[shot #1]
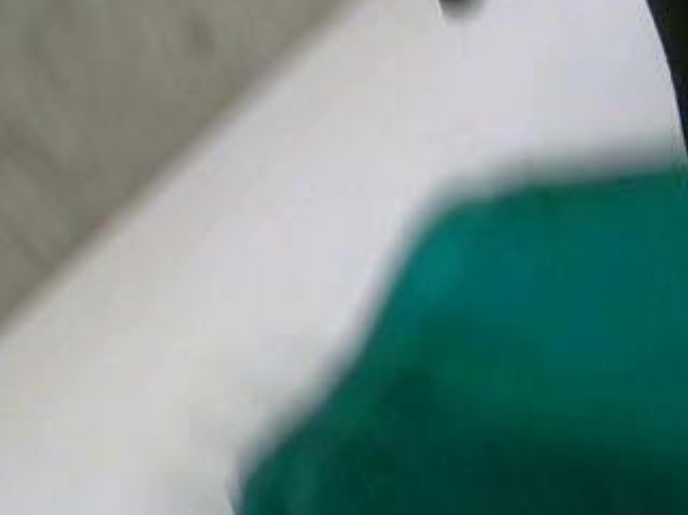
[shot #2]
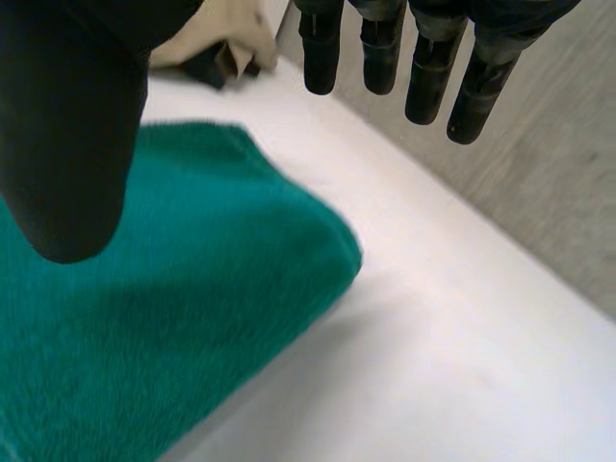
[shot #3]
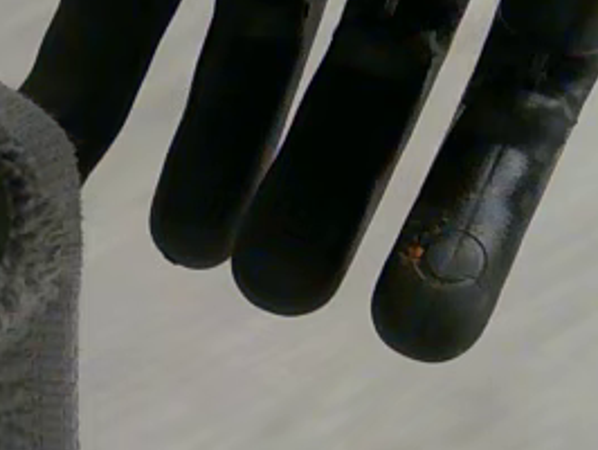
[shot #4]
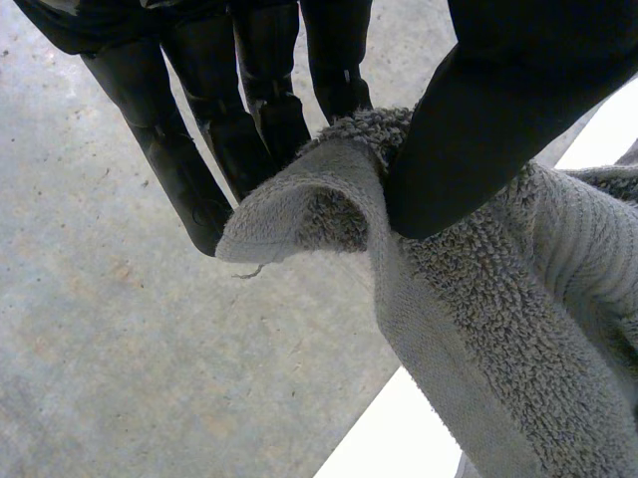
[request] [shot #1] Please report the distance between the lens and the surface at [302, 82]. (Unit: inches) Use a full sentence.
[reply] Relative to the camera, the surface at [302, 82] sits at a depth of 26.2 inches.
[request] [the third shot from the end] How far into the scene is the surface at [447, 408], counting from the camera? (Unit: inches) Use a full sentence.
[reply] Relative to the camera, the surface at [447, 408] sits at a depth of 9.3 inches.
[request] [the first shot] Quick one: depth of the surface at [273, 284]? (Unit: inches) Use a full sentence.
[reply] The surface at [273, 284] is at a depth of 16.9 inches.
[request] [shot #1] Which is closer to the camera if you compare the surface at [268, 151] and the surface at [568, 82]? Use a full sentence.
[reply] Between the surface at [268, 151] and the surface at [568, 82], the one more in the foreground is the surface at [568, 82].
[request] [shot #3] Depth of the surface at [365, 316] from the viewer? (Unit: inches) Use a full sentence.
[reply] The camera is separated from the surface at [365, 316] by 21.9 inches.
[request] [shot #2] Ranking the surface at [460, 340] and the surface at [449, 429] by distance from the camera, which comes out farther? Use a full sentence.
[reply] Of the surface at [460, 340] and the surface at [449, 429], the one sitting further away is the surface at [460, 340].
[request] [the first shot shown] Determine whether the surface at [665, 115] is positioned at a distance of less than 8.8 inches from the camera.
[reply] no
